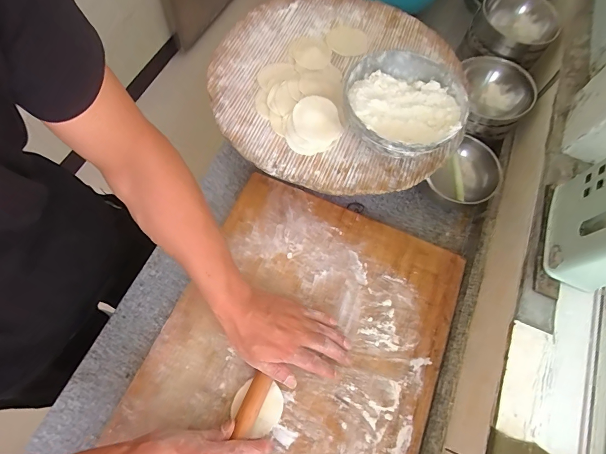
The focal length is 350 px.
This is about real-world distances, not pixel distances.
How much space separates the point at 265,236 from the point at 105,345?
0.928ft

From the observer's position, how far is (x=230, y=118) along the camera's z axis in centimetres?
54.2

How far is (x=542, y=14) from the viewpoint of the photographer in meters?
0.608

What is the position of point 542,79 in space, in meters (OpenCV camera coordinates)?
(0.432, -0.265, 0.629)

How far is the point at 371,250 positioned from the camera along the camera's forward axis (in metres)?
0.572

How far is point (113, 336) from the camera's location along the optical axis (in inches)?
20.36

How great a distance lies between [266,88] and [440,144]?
11.10 inches

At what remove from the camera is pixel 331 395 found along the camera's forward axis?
1.592 ft

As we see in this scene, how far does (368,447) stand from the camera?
1.535ft

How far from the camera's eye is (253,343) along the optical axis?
0.451 metres

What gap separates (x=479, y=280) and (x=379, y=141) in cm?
27.7

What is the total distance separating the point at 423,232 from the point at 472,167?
0.149 meters

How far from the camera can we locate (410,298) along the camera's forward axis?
549 millimetres

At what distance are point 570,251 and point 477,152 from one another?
0.266m

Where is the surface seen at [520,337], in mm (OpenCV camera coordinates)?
(253, 129, 407)

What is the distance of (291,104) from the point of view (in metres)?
0.533

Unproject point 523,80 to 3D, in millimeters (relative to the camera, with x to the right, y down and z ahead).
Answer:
(387, -257, 613)

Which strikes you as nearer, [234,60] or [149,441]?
[149,441]

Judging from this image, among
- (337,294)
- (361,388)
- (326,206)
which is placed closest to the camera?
(361,388)

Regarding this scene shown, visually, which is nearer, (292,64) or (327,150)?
(327,150)

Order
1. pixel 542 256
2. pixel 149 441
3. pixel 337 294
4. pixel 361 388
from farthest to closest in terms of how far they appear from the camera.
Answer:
1. pixel 337 294
2. pixel 361 388
3. pixel 542 256
4. pixel 149 441

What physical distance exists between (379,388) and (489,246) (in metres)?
0.282

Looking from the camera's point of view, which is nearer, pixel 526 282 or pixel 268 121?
pixel 526 282
